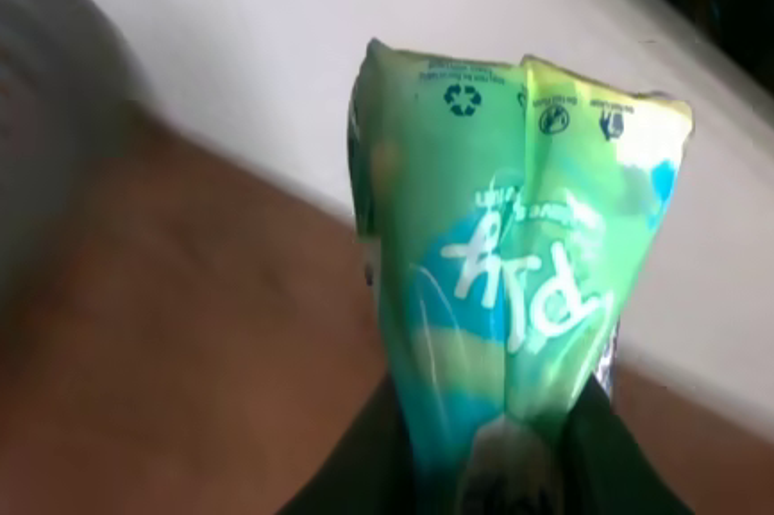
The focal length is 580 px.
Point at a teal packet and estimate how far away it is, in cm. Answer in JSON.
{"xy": [515, 160], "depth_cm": 7.3}
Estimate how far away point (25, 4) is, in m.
0.48
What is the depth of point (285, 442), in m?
0.50
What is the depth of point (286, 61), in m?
0.50
